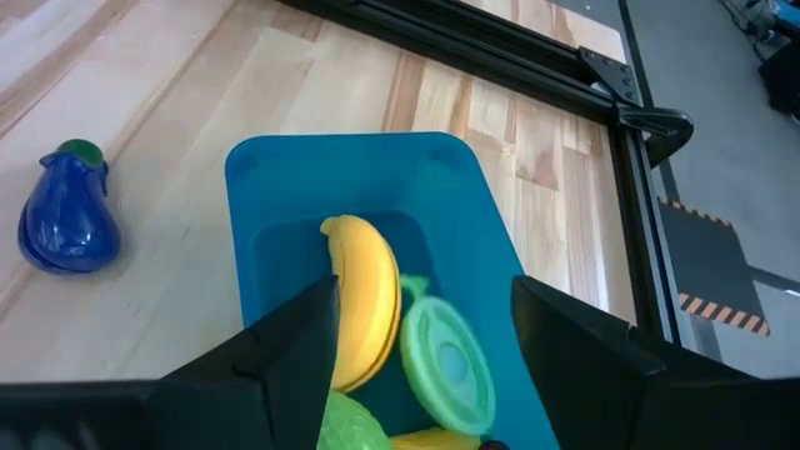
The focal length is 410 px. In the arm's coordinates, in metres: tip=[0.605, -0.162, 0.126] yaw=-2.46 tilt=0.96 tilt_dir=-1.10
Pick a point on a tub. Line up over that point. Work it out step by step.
Tub: pixel (374, 188)
Going straight down, the gripper lands at: (358, 377)
Offset right in the picture: about 0.003 m
Offset up in the picture: about 0.108 m
Picture right, in the arm's axes = (cos(yaw), sin(yaw)) = (cos(-2.46), sin(-2.46)) = (-0.777, -0.630)
Picture up, in the arm's axes = (-sin(yaw), cos(yaw)) = (0.630, -0.777)
Move = offset right * picture right + offset up * picture up = 0.003 * (-0.777, -0.630) + 0.108 * (0.630, -0.777) = (0.066, -0.086) m
New position = tip + move = (0.605, -0.162) + (0.066, -0.086) = (0.671, -0.248) m
Distance to move = sqrt(0.066^2 + (-0.086)^2) = 0.108 m
Lined up to begin with (within 0.02 m)? 0.108 >= 0.02, so no
